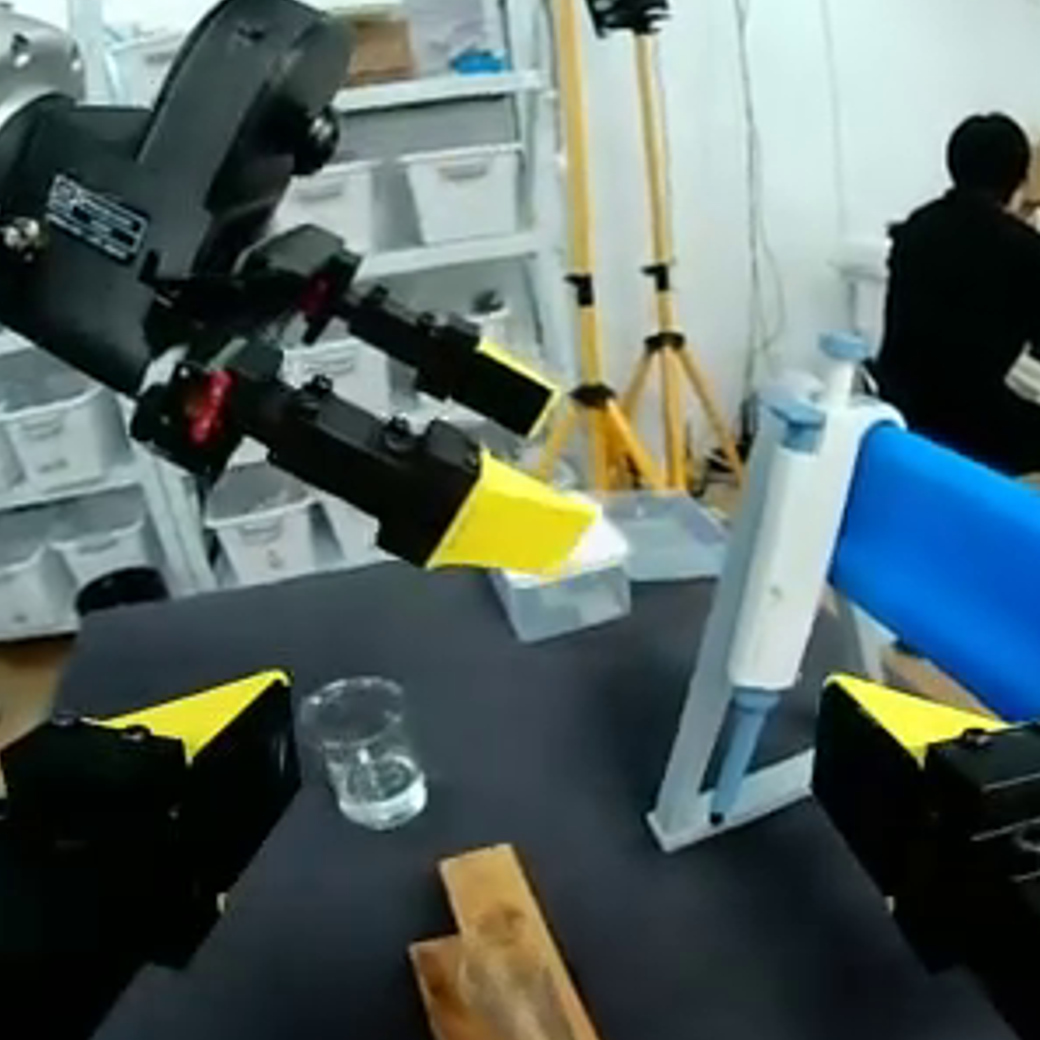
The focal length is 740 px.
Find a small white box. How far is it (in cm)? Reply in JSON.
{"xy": [463, 187], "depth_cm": 175.1}
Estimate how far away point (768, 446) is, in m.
0.318
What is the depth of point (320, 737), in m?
0.395
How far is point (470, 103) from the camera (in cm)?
210.8
